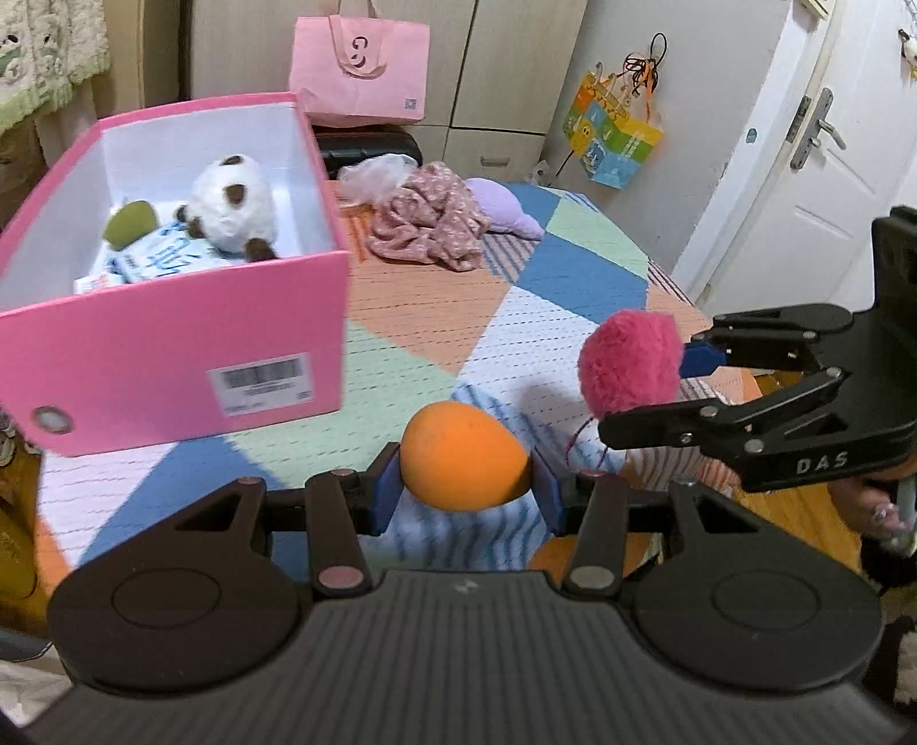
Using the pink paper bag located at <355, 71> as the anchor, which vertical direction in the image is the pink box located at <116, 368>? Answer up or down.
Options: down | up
down
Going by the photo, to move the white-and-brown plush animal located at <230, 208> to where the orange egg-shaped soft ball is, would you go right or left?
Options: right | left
right
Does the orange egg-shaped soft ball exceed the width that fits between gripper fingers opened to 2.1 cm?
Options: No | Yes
Yes
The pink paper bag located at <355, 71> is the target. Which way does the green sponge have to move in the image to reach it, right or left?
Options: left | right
right
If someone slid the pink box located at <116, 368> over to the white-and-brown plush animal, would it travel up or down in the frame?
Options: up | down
up
